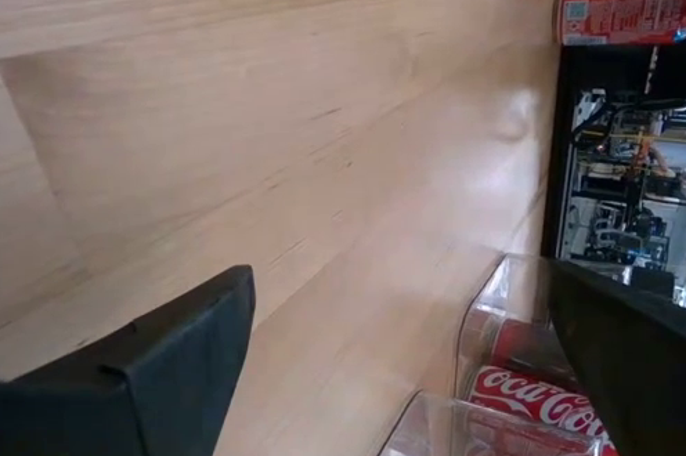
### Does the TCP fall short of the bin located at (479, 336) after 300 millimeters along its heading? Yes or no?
no

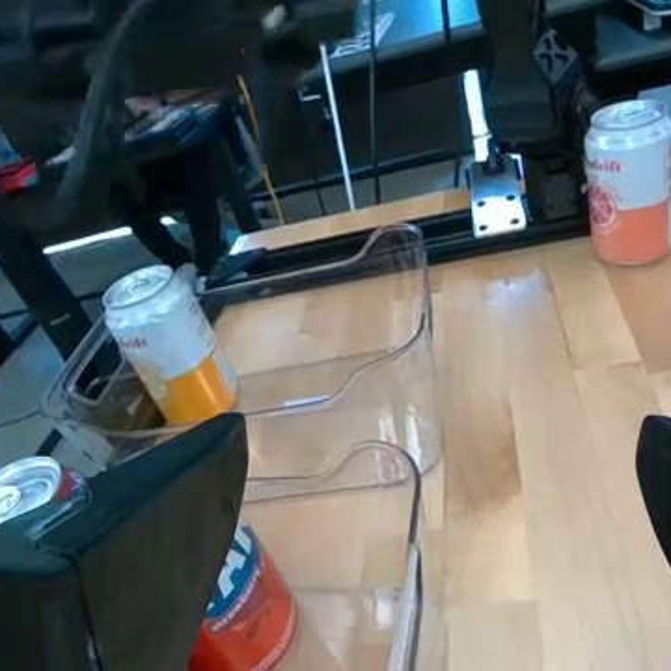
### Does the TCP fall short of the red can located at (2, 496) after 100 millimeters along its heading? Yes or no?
yes

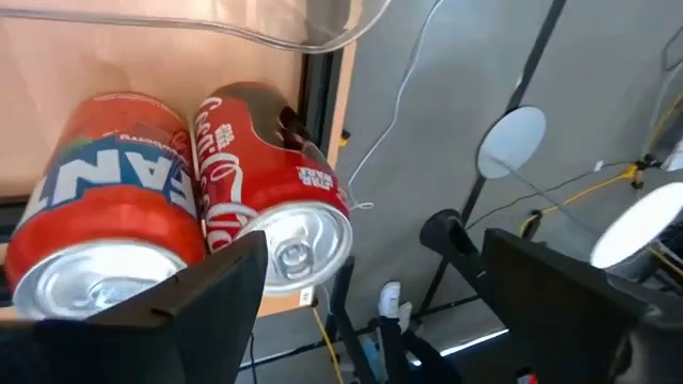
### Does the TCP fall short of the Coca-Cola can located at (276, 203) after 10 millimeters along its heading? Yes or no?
yes

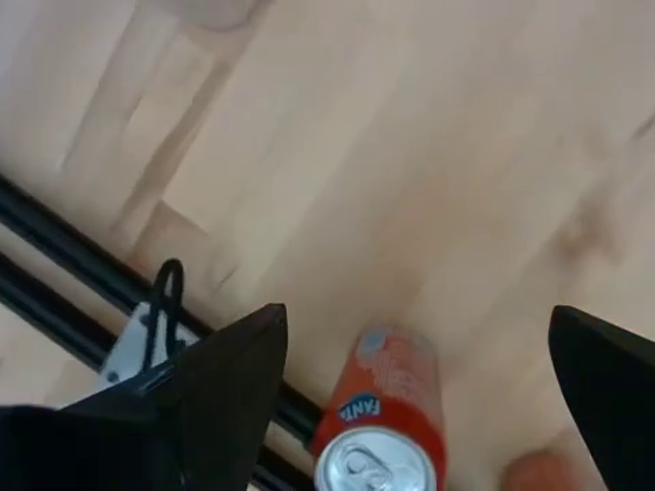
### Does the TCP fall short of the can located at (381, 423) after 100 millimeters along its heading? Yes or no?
no

